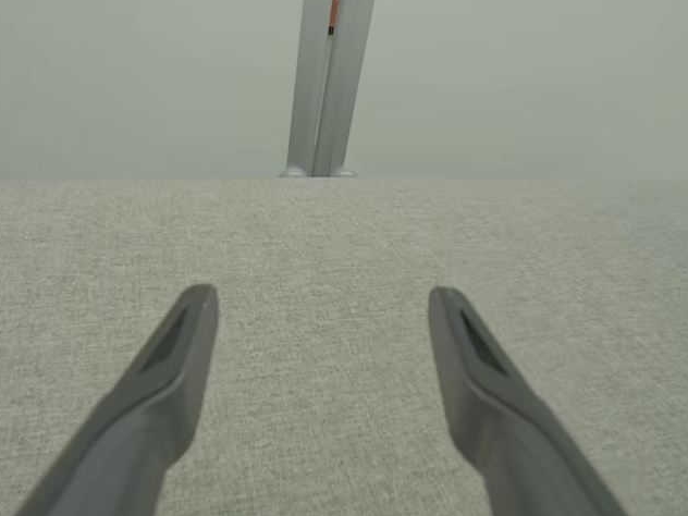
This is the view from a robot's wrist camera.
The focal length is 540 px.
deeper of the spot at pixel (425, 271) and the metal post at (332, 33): metal post at (332, 33)
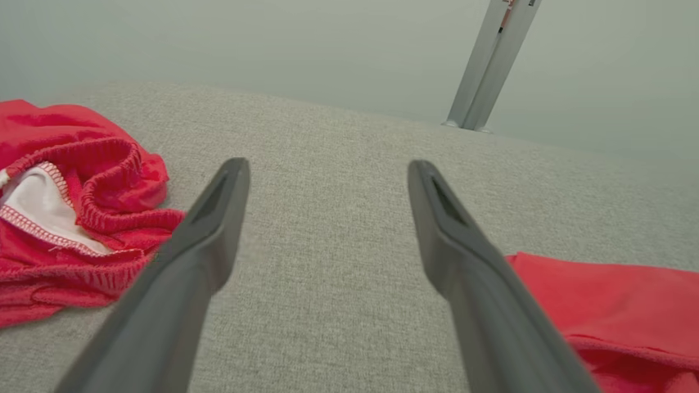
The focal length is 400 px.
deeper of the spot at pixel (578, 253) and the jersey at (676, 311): spot at pixel (578, 253)
